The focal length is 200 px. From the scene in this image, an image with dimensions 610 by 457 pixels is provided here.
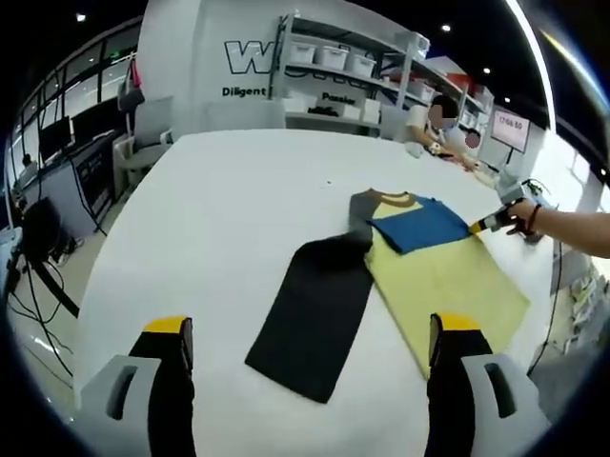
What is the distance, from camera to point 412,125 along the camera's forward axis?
1259mm

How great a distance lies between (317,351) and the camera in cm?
17.6

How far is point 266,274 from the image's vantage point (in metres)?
0.246

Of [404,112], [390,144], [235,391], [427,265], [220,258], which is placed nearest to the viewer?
[235,391]

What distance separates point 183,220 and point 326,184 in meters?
0.317

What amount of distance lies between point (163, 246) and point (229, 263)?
0.386ft

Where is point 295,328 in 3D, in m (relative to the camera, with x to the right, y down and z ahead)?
(-0.014, 0.106, 0.194)

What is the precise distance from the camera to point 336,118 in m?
1.958

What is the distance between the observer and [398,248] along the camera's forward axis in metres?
0.305

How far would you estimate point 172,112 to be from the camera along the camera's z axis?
135.3 centimetres

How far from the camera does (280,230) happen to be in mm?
314

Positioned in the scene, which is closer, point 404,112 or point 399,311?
point 399,311

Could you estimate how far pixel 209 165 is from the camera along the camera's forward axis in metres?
0.485

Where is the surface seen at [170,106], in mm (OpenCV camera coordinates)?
(-1319, -1157, 1314)

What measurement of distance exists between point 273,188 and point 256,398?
376 millimetres

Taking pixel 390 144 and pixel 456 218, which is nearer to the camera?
pixel 456 218

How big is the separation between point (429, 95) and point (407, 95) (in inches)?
20.14

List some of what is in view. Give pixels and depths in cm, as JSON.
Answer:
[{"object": "garment", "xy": [419, 275], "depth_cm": 27.2}, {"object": "worktop", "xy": [210, 219], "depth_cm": 31.2}]
